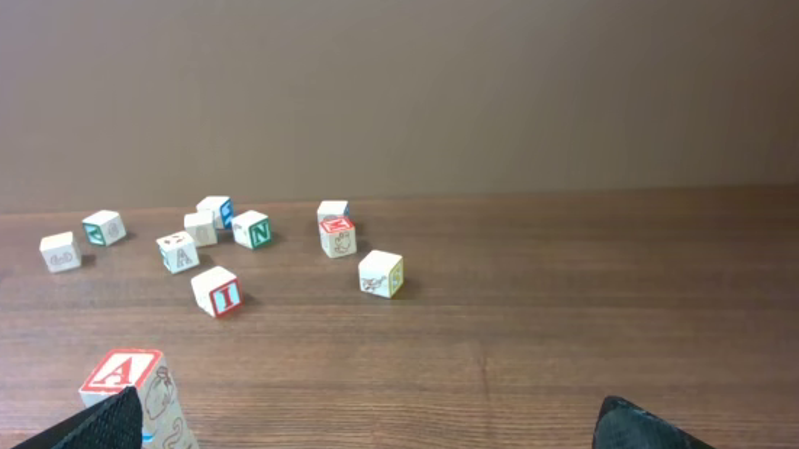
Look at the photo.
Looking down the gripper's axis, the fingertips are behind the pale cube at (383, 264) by 30.5 cm.
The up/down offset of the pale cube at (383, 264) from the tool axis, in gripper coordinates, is 11.8 cm down.
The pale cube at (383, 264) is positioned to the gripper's right.
